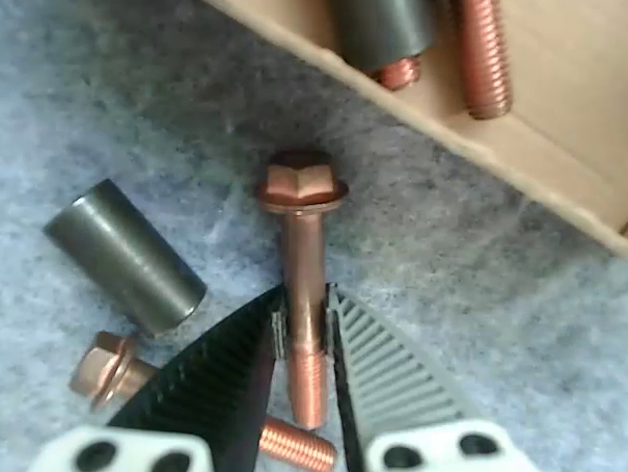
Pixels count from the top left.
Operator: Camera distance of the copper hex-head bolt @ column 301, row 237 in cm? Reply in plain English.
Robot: Maybe 10.3 cm.
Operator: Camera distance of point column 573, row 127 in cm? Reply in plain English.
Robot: Maybe 10.6 cm.
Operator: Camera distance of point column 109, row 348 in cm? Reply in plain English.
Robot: Maybe 10.9 cm.
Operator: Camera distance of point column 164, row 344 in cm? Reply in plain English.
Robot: Maybe 12.2 cm.
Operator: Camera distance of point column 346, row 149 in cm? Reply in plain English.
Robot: Maybe 10.7 cm.
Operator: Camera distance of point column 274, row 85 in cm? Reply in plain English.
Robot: Maybe 10.1 cm.
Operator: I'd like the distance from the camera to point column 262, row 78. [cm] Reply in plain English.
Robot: About 10.1 cm from the camera.
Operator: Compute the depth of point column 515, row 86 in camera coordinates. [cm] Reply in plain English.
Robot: The camera is 10.2 cm from point column 515, row 86.
